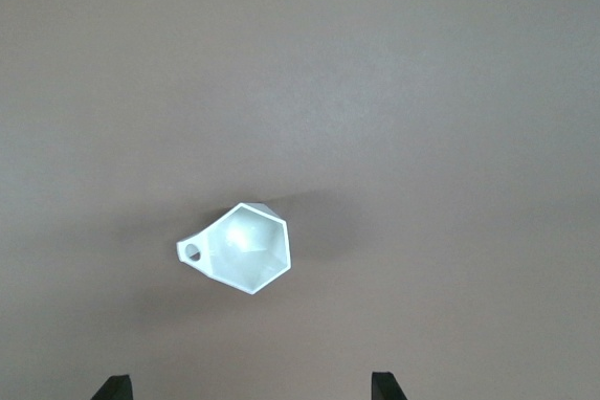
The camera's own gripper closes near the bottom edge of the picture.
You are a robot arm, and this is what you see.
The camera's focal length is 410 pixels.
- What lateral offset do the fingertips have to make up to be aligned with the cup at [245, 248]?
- It comes to 2.5 centimetres to the left.
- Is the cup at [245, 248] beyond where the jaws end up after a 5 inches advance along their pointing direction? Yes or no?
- Yes
